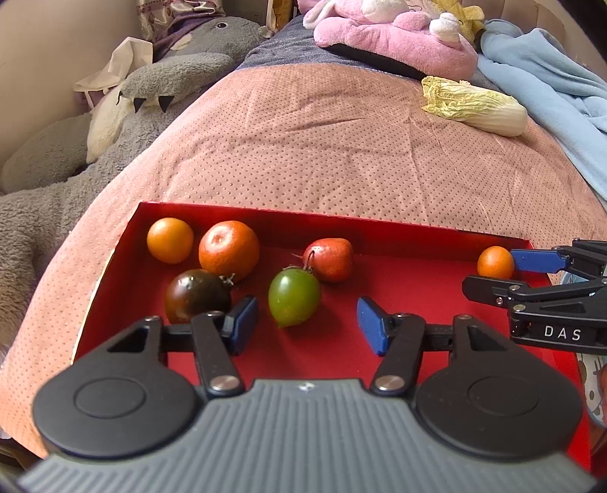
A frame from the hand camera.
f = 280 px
To grasp the green tomato, the gripper must open about 0.030 metres.
The nearer to the camera, of the green tomato and the pink plush seen at (441, 52), is the green tomato.
